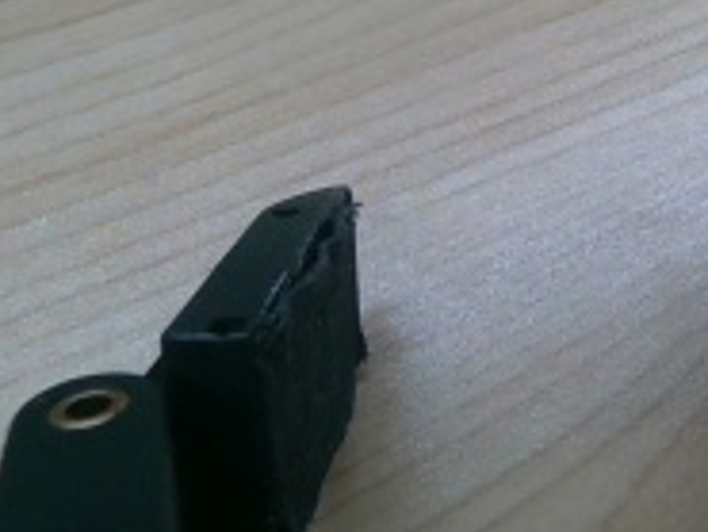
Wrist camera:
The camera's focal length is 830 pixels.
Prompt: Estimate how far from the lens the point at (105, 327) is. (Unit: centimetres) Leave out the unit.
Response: 11.8

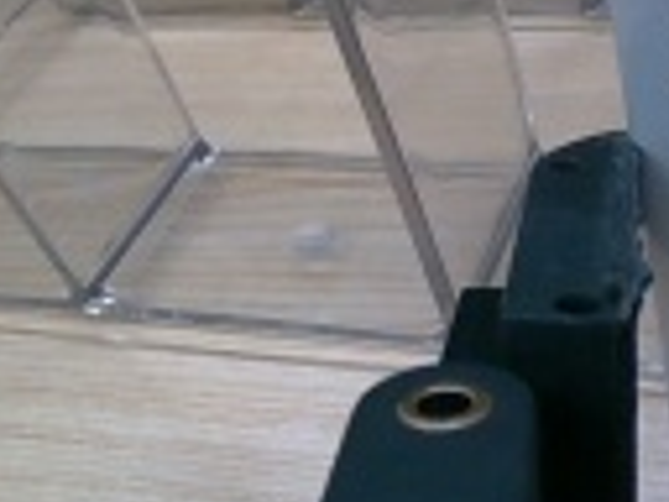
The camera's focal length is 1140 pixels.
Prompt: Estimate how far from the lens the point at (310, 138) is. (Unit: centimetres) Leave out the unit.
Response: 26.6

